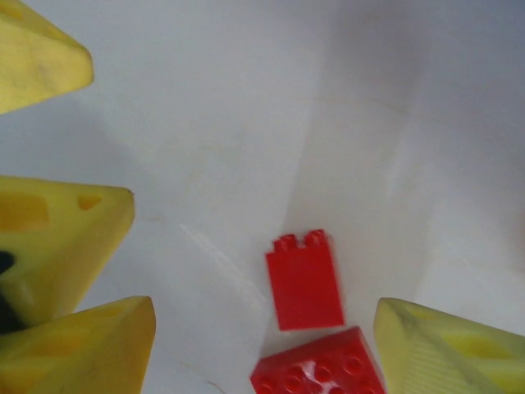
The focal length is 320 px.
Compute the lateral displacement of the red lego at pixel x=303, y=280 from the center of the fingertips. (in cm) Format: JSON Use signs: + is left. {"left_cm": -1.8}
